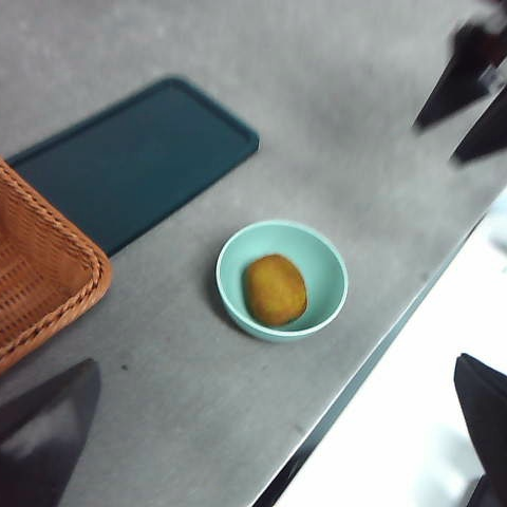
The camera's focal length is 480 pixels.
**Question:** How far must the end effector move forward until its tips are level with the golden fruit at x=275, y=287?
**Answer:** 29.8 cm

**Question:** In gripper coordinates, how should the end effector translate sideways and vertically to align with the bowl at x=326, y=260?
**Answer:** Right 4.5 cm, down 9.8 cm

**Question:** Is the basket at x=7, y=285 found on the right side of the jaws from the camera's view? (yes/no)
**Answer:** No

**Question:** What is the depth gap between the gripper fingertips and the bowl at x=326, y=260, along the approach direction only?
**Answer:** 33.0 cm

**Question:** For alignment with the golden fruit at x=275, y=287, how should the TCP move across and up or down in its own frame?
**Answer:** Left 0.5 cm, down 11.3 cm

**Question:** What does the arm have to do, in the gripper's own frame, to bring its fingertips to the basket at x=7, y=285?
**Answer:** Left 23.9 cm, down 10.3 cm, forward 28.2 cm

